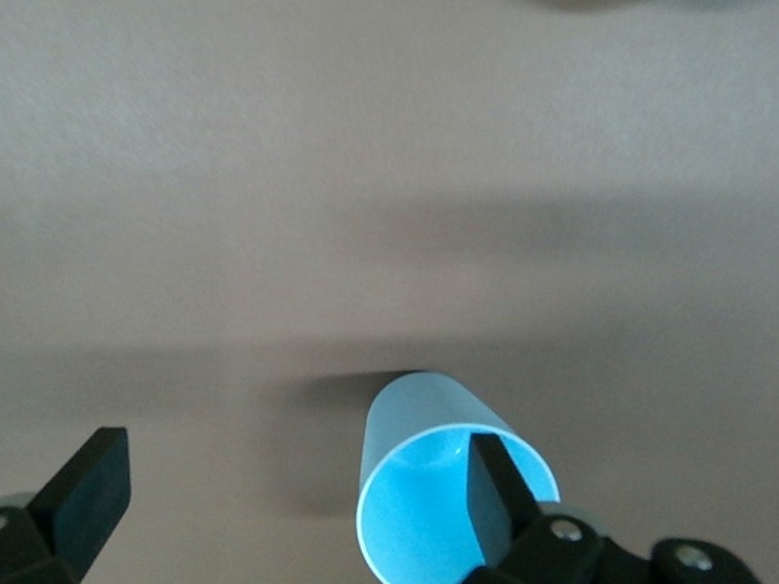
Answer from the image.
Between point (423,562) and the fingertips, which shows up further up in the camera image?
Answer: the fingertips
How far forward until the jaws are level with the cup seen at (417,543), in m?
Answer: approx. 0.074 m
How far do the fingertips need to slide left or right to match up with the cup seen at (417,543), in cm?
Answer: 4.5 cm right
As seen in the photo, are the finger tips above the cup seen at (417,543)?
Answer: yes
